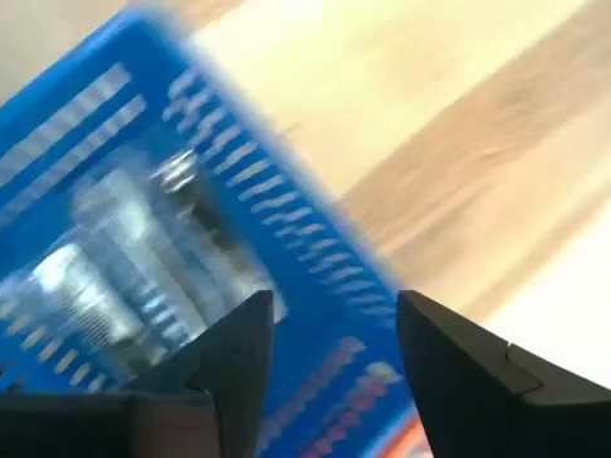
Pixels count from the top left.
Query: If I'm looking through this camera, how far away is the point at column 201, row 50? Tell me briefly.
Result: Depth: 17.8 cm.
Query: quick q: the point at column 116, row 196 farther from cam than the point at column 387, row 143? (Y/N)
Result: N.
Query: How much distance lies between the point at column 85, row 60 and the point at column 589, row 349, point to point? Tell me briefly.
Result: About 30.8 cm, straight-line.
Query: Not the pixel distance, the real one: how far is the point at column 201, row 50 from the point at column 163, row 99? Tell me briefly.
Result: It comes to 4.3 cm.
